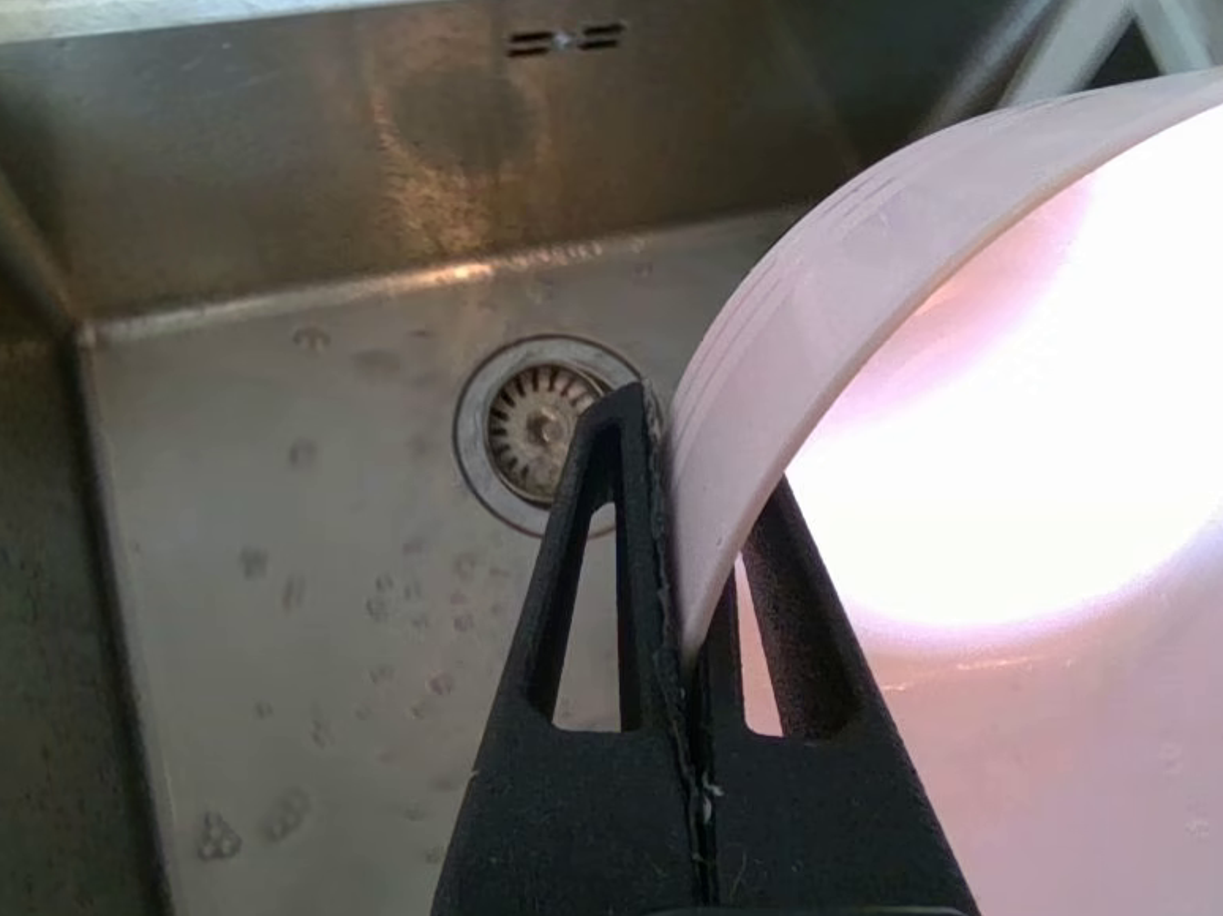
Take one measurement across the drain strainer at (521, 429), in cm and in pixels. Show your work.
Physical size ≈ 10.8 cm
Edges: (479, 498), (578, 338)
Apparent size = √((578 − 479)² + (498 − 338)²) = 188 px
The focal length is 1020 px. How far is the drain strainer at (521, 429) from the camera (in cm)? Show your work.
Depth = focal length × physical size ÷ apparent size = 1020 × 10.8 ÷ 188 = 58.6 cm
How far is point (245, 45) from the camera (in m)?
0.38
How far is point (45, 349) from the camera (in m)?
0.49
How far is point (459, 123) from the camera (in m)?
0.46
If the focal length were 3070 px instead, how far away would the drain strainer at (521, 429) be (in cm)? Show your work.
Depth = focal length × physical size ÷ apparent size = 3070 × 10.8 ÷ 188 = 176.4 cm
